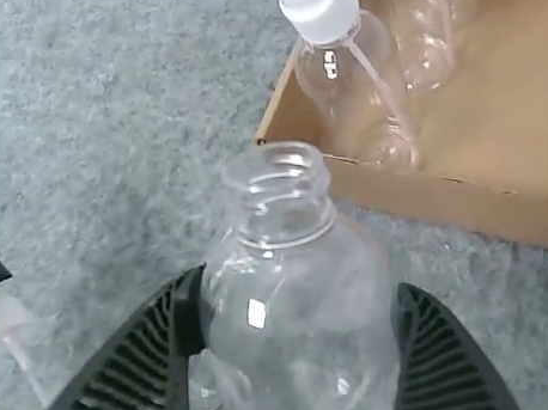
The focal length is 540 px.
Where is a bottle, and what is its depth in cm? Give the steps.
Position in the image: (298, 289)
Edges: (202, 325), (391, 309)
Size in pixels = sqrt((391 - 202)^2 + (325 - 309)^2) = 190 px
True size ≈ 4.3 cm
Distance = focal length * true size / size in pixels = 540 * 4.3 / 190 = 12.2 cm
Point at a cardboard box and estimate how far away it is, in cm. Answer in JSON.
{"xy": [531, 132], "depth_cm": 27.0}
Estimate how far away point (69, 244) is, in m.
0.331
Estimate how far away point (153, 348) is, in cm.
10.4
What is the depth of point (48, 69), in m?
0.425
